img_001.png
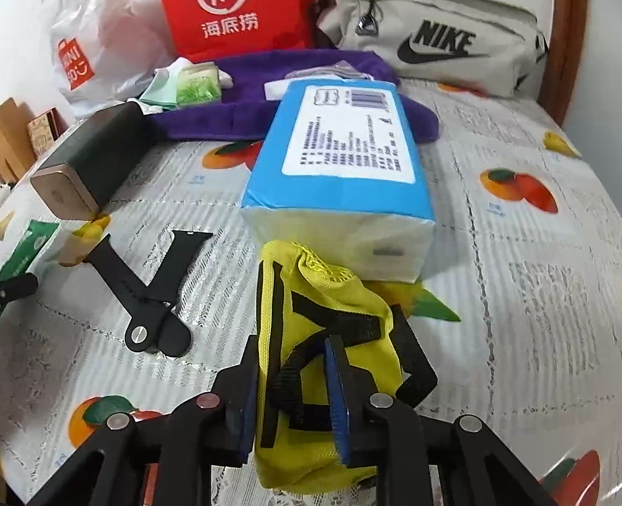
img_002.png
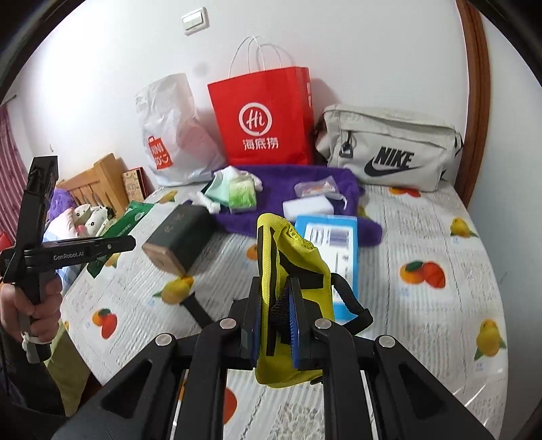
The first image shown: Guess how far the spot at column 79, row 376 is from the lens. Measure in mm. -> 133 mm
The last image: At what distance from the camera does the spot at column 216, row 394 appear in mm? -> 44 mm
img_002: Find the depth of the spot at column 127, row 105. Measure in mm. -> 600 mm
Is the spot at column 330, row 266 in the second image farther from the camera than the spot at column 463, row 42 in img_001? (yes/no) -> no
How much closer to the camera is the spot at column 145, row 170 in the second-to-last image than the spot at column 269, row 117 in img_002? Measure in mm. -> 173 mm
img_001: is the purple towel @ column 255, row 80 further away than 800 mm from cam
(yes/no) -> no
